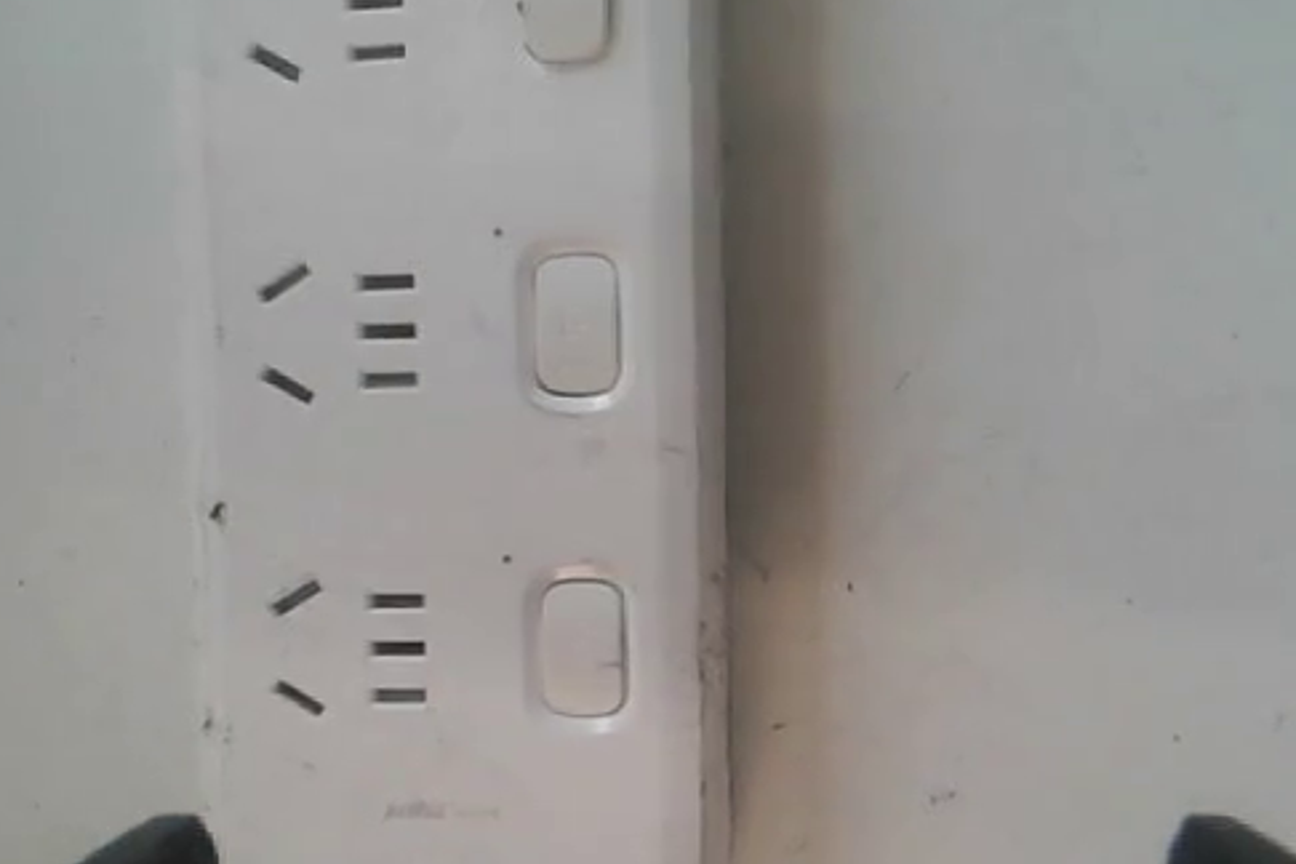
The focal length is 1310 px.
Operator: I'm curious how wide the switch near <580, 646> is.
Robot: 1.1 cm
